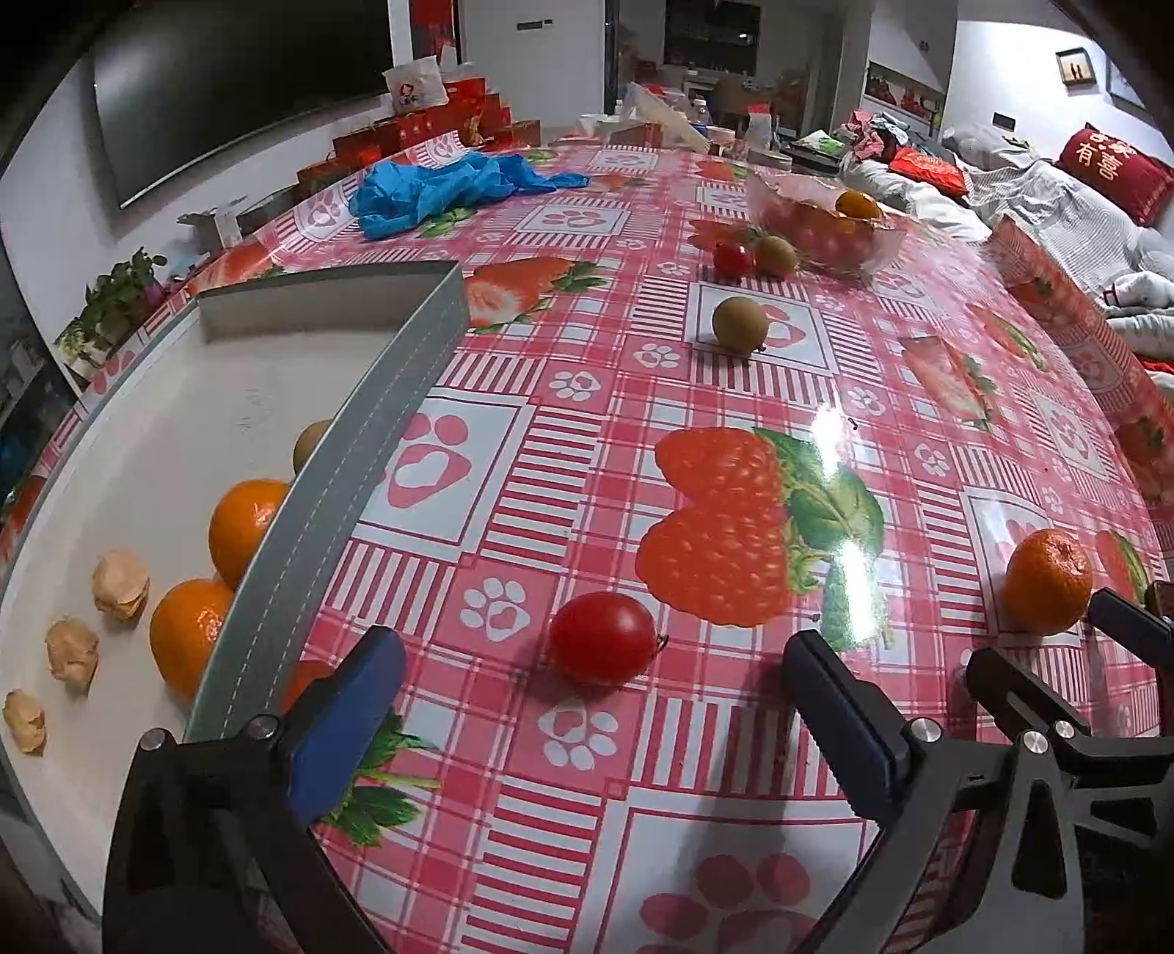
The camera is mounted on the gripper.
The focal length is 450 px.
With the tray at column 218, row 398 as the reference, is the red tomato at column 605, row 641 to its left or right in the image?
Right
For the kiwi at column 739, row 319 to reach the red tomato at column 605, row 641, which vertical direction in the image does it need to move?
Down
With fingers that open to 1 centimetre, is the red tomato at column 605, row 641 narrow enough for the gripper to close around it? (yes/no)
No
